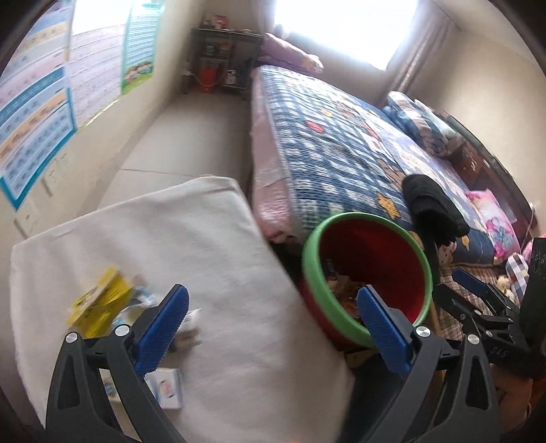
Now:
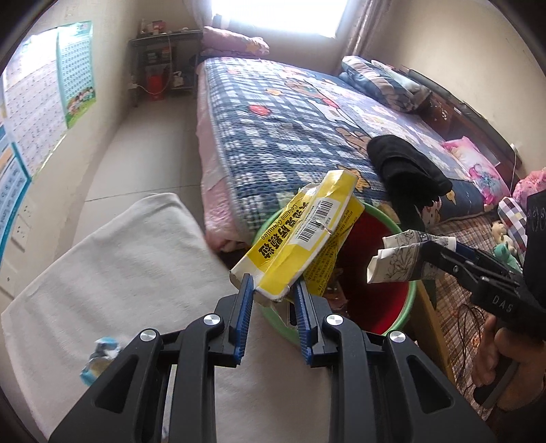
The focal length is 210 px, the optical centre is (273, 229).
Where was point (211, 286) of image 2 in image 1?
[261, 269]
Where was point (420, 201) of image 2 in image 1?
[440, 238]
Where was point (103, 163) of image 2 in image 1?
[145, 138]
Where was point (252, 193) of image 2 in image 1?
[309, 197]
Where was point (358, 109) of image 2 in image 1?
[396, 145]
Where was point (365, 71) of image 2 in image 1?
[407, 109]
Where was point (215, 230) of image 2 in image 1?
[271, 220]
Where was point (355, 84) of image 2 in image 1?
[396, 120]
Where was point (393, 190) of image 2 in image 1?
[419, 225]
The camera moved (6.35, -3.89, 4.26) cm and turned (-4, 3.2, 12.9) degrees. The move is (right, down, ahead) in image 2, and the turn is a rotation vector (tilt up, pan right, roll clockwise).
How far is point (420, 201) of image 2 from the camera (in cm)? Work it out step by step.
In image 1: (440, 238)
Lens distortion: too large to triangulate
Estimated depth: about 48.2 cm
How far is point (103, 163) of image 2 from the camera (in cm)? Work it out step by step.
In image 1: (145, 138)
Lens distortion: too large to triangulate
Estimated depth: about 96.7 cm
